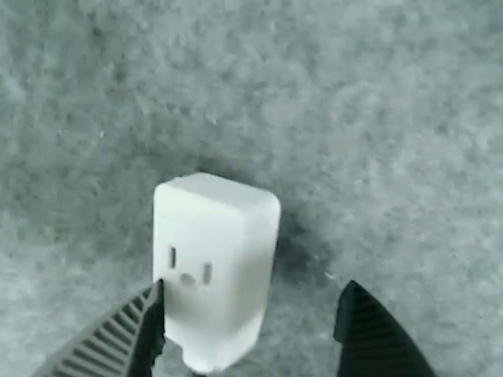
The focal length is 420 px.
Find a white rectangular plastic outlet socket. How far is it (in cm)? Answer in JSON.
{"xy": [215, 223], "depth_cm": 9.6}
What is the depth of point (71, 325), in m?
0.14
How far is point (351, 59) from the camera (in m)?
0.10
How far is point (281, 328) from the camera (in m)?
0.13
